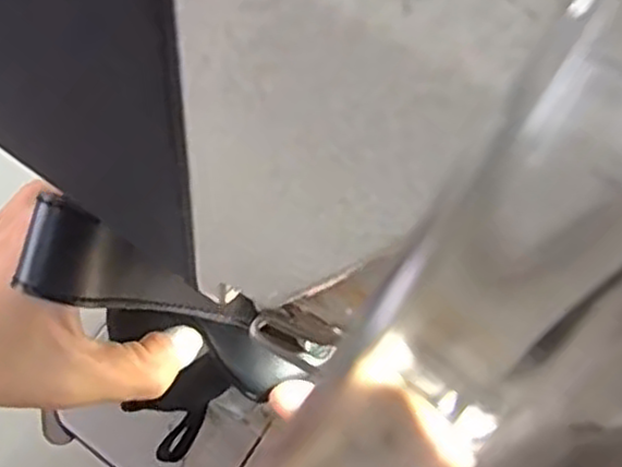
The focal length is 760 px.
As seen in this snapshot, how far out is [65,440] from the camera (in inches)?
16.59

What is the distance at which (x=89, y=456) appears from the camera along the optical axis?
42.2cm

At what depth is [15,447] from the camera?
41.4cm

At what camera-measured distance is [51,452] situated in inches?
16.44

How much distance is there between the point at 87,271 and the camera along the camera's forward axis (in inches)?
7.82

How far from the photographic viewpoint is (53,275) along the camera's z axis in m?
0.191

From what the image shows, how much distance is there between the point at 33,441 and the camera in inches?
16.39

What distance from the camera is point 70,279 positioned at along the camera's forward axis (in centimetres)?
19.4

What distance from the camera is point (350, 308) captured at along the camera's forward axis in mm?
143
